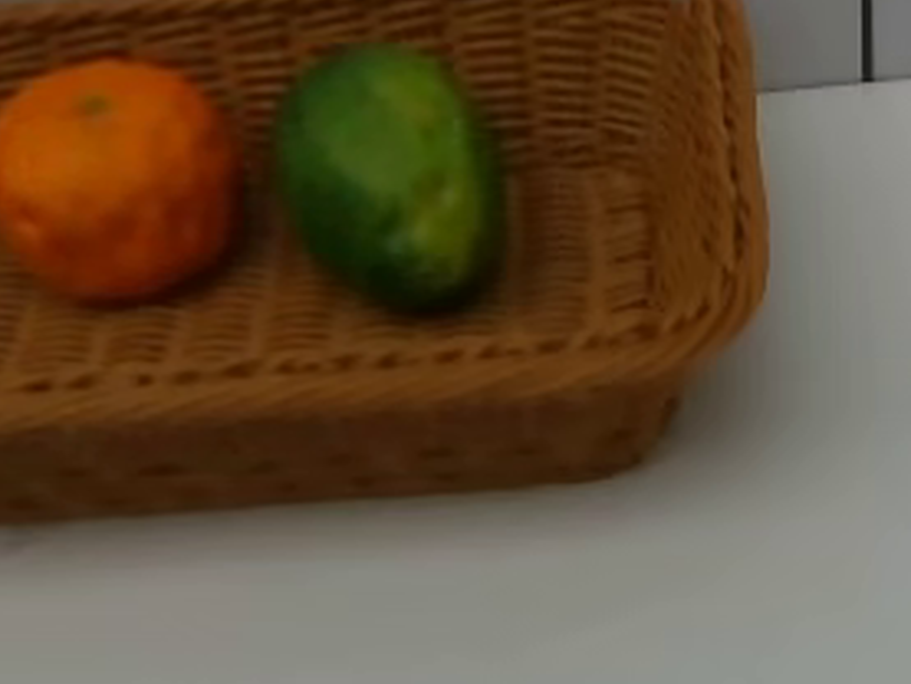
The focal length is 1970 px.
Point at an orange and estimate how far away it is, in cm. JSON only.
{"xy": [113, 162], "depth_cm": 57.0}
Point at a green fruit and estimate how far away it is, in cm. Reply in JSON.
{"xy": [389, 169], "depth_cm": 55.6}
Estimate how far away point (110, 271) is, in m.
0.585
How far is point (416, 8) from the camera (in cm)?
60.6
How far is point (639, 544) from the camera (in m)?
0.521
